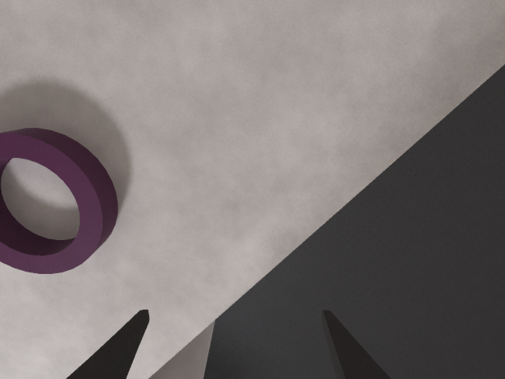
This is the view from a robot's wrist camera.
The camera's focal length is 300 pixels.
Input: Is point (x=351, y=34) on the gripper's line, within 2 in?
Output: no
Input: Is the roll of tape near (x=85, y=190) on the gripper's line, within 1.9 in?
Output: no
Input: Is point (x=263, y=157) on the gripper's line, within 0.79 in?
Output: no
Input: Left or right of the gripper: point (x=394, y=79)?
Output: right
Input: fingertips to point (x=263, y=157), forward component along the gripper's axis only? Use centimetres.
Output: 11.8 cm
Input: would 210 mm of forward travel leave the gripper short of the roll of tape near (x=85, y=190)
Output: no
